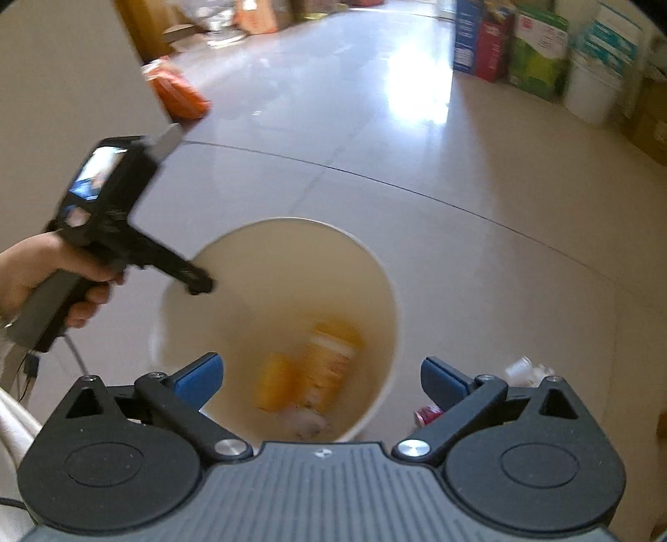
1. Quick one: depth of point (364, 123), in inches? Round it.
approx. 31 inches
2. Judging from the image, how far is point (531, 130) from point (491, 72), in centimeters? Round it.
approx. 38 centimeters
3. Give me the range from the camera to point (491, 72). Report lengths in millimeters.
approx. 865 millimeters
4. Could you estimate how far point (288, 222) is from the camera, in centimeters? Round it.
approx. 32 centimeters
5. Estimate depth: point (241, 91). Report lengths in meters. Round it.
approx. 1.03 meters
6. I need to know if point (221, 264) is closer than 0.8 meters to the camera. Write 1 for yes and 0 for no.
1
